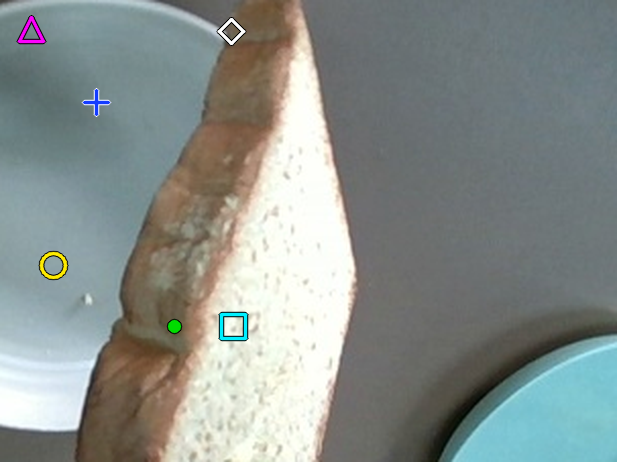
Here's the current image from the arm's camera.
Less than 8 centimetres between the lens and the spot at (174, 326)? Nope.
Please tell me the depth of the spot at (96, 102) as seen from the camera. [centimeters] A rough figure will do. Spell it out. Thirty centimetres.
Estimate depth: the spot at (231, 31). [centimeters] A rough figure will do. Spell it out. Eighteen centimetres.
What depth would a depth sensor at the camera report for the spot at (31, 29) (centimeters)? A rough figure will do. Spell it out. Twenty-eight centimetres.
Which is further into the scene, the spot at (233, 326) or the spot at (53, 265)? The spot at (53, 265).
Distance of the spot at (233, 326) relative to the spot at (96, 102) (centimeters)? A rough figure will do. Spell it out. Eighteen centimetres.
